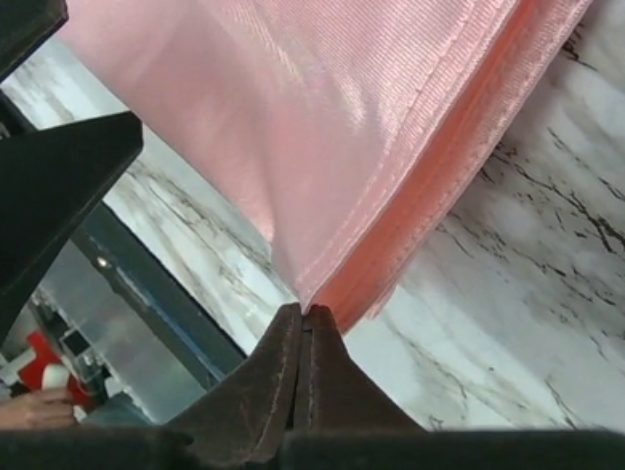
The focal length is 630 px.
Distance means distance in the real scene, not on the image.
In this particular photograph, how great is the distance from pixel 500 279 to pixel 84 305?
1.997ft

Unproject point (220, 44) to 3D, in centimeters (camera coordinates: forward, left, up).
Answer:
(16.2, 2.4, 4.9)

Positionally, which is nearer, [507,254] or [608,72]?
[608,72]

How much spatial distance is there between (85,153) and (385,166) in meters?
0.108

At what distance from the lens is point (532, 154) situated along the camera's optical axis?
120 mm

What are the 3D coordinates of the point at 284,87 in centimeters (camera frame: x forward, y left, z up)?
(14.9, 0.7, 3.5)

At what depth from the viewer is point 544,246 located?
0.436 feet

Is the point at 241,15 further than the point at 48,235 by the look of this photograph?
No

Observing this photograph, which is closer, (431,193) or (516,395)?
(431,193)

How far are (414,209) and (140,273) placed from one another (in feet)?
1.059

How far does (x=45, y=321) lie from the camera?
3.113 ft

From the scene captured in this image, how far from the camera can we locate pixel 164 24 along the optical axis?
0.578 feet

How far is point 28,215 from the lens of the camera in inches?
7.45

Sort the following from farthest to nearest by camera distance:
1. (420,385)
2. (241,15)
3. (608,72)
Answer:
(420,385) → (241,15) → (608,72)

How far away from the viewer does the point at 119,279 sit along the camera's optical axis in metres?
0.452

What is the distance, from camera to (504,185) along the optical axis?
13.1 cm

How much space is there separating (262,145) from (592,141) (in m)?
0.085

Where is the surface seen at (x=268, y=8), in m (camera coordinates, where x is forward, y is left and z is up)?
(0.141, 0.010, 0.051)

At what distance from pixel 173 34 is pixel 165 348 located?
363 millimetres

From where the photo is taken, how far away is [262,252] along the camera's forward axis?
0.808 ft

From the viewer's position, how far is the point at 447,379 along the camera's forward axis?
20.0 centimetres

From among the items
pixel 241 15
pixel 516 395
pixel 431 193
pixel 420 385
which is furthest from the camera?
pixel 420 385

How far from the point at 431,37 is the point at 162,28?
9.5 cm
